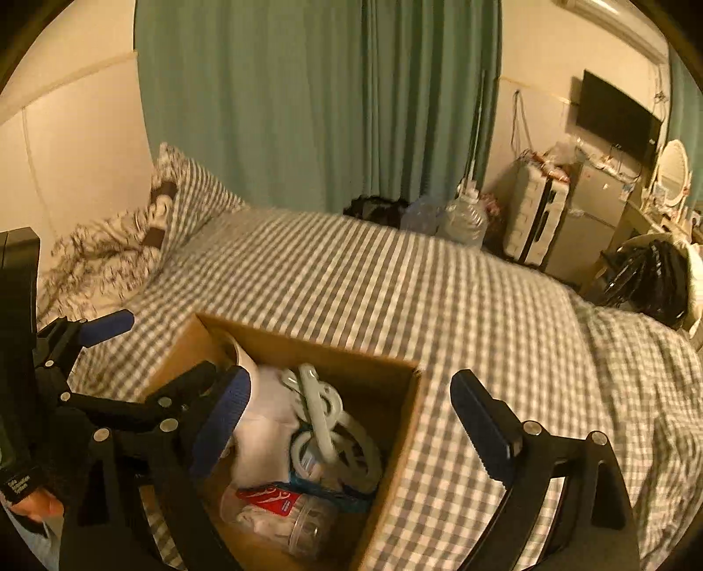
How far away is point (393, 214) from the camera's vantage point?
6.378 feet

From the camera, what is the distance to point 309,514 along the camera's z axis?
0.164 metres

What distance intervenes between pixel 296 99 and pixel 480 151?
1302mm

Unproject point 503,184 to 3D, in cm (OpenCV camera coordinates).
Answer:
(109.6, -79.4, 161.0)

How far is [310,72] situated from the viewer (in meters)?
0.994

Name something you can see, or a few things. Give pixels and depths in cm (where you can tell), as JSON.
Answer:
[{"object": "open cardboard box", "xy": [397, 422]}, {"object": "red label", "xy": [281, 509], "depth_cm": 16.1}, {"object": "suitcase", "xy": [537, 220], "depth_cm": 127.6}, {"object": "pale grey plastic hanger clip", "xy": [323, 422]}]

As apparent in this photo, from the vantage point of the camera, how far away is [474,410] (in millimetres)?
86

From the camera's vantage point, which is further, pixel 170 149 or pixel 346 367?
pixel 170 149

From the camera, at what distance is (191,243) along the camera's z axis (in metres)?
0.503

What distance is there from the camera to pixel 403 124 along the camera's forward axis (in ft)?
5.493

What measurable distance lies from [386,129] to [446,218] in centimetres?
95.3

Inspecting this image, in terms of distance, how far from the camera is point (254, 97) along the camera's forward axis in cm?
79.1

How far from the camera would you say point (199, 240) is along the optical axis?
0.511 metres

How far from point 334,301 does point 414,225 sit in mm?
1366

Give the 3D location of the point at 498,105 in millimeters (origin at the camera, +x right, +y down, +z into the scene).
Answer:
(983, -1262, 1274)

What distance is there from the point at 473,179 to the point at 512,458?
82.23 inches

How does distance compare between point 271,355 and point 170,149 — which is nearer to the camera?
point 271,355

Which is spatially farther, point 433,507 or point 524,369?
point 524,369
